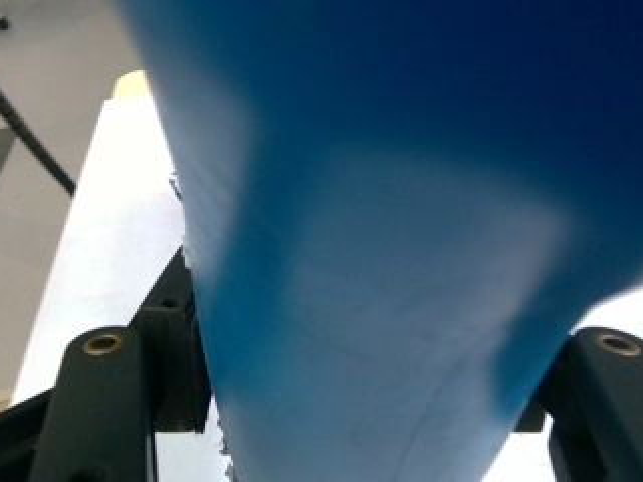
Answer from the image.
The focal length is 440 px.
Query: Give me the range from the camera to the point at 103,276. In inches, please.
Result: About 10.7 in.
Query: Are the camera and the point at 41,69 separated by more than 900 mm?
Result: yes
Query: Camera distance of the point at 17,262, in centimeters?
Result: Maybe 101.2 cm.
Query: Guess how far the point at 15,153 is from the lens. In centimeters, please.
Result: 124.8 cm or so.
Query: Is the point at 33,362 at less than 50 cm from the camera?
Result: yes
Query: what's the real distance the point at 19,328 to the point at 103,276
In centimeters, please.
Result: I'd say 84.9 cm.
